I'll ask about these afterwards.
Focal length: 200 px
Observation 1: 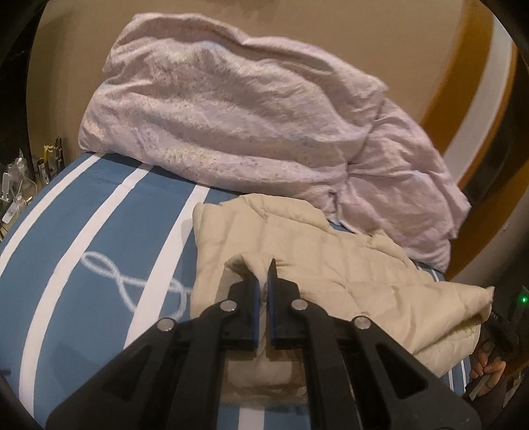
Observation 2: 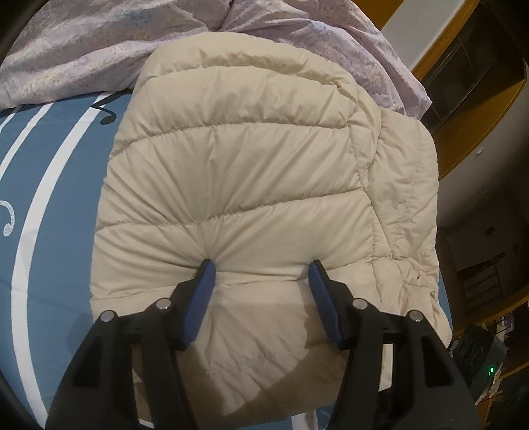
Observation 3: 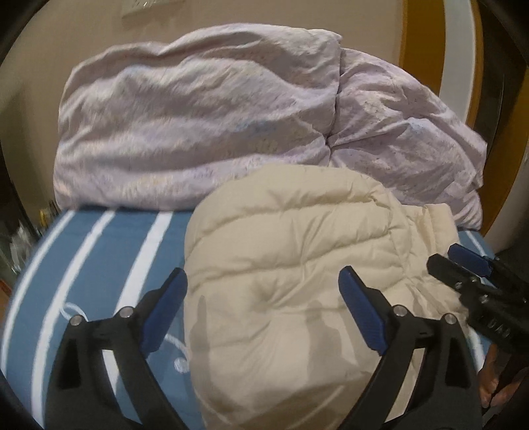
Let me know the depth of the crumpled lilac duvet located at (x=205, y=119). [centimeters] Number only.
28.4
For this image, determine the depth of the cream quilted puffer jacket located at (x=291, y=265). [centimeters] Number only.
15.2
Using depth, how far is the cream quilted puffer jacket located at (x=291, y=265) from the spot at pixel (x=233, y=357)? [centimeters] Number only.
8.1
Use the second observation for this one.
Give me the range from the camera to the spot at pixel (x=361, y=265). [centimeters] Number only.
10.9
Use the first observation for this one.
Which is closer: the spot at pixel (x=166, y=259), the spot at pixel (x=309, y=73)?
spot at pixel (x=166, y=259)
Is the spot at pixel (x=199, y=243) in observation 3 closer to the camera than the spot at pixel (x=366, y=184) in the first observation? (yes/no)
yes
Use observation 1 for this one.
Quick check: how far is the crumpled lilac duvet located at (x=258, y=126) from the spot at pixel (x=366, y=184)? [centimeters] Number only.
27.8
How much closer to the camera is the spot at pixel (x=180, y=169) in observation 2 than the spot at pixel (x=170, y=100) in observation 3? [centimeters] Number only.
17.3
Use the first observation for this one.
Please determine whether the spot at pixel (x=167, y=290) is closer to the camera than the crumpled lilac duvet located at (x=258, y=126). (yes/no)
yes
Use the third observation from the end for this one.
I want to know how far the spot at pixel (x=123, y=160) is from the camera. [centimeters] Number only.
33.7
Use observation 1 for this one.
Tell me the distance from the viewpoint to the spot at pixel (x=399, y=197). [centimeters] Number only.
40.6
